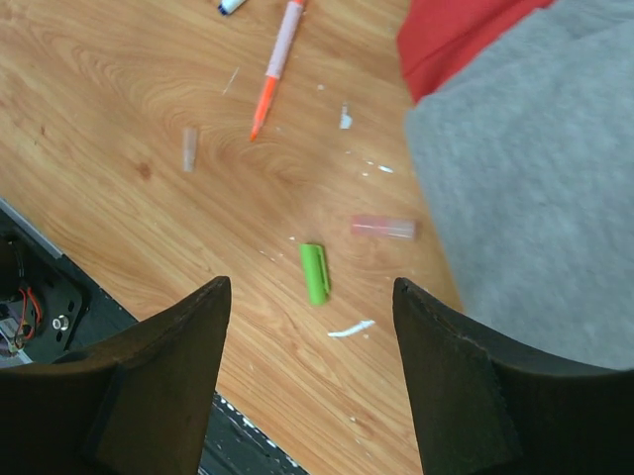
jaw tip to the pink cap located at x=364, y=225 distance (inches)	4.0
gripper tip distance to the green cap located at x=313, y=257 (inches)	4.1
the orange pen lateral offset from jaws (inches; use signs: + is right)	-1.1
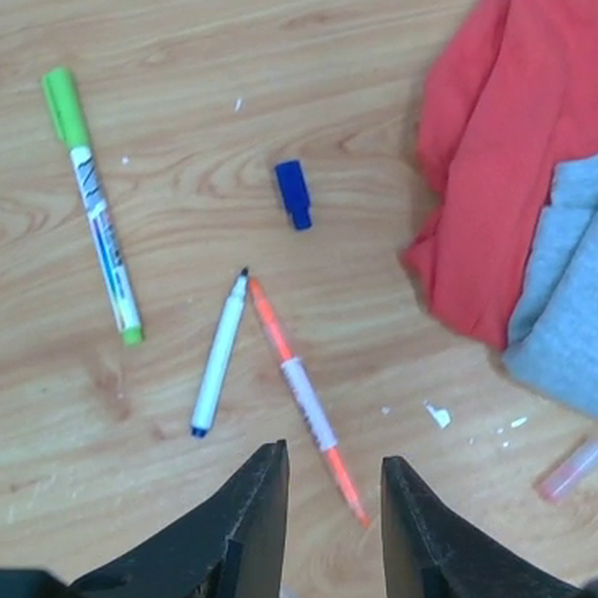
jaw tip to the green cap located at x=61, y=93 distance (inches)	10.3
